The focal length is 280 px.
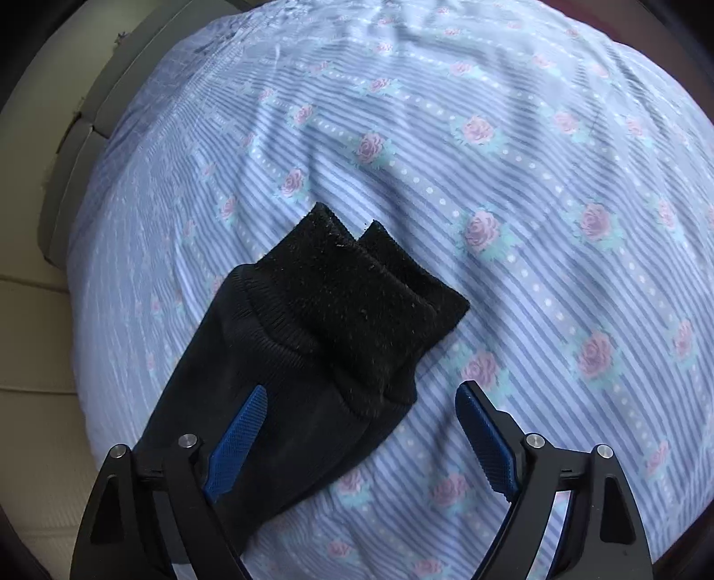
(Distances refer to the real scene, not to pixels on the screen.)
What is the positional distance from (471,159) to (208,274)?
0.22 meters

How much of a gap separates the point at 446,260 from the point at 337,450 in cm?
11.3

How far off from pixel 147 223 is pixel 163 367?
0.24 meters

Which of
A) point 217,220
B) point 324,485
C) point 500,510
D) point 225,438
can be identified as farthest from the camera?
point 217,220

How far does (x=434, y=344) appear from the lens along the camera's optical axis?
0.13 metres

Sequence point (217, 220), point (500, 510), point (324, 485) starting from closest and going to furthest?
point (500, 510), point (324, 485), point (217, 220)

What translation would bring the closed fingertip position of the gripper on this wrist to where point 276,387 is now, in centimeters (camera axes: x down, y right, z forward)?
(0.4, -4.4, 0.0)

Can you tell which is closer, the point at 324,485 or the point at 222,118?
the point at 324,485

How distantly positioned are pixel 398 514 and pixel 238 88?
0.51m

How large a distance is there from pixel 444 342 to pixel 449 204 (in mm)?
73

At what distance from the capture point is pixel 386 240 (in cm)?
13.4

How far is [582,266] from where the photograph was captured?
0.337 feet

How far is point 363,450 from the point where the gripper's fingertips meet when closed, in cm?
4.1

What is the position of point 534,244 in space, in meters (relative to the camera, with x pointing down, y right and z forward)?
(-0.031, 0.086, 0.115)

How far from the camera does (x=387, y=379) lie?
12.3 cm

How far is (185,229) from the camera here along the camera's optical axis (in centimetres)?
24.8

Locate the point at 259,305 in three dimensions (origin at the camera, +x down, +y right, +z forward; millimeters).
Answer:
(-1, -51, 130)

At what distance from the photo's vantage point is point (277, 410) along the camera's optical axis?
0.429 feet

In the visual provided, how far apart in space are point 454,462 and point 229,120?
411mm

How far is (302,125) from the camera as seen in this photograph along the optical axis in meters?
0.19

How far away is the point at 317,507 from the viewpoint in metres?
0.14

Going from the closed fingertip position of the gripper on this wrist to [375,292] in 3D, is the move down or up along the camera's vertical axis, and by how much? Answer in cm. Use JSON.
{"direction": "up", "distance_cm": 4.3}

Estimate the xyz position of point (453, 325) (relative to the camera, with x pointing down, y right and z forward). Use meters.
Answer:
(0.009, 0.044, 0.126)

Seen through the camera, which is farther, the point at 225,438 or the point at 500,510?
the point at 500,510

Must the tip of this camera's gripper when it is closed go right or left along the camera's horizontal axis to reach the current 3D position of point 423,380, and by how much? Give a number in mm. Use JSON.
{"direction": "right", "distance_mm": 29}

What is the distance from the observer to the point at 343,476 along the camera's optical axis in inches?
5.53
